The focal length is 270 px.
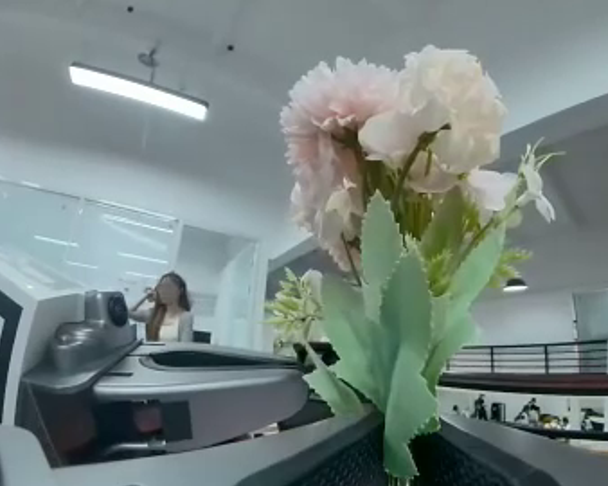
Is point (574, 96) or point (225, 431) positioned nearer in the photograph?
point (225, 431)

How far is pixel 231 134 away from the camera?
370.4 cm

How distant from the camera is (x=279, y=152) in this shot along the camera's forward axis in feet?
12.917

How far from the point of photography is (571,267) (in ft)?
13.300

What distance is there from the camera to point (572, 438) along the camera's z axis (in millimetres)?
524

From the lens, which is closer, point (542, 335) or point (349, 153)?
point (349, 153)

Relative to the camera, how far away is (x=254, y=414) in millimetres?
118

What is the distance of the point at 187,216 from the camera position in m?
3.550

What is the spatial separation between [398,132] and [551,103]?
157.1 centimetres

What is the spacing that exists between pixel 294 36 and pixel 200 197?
215.4 centimetres

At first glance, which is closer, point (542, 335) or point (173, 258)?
point (173, 258)

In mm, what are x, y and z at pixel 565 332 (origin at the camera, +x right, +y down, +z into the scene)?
(5744, 1940, 3981)

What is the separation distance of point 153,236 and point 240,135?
5.394 ft

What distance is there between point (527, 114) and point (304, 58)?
7.956 ft

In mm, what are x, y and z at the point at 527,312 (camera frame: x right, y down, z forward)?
(5315, 1619, 4904)

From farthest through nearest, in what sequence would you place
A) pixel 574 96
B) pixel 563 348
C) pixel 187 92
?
1. pixel 563 348
2. pixel 187 92
3. pixel 574 96

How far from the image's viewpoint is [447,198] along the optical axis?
0.314ft

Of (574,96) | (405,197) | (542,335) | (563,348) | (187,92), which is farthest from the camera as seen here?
(542,335)

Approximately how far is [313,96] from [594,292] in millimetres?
7593

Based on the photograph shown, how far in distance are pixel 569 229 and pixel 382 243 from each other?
668.6 cm

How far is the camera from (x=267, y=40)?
2.637 m

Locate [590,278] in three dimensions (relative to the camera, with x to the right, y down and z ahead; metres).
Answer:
(6.021, 0.586, 3.648)

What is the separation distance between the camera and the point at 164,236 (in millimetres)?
3368
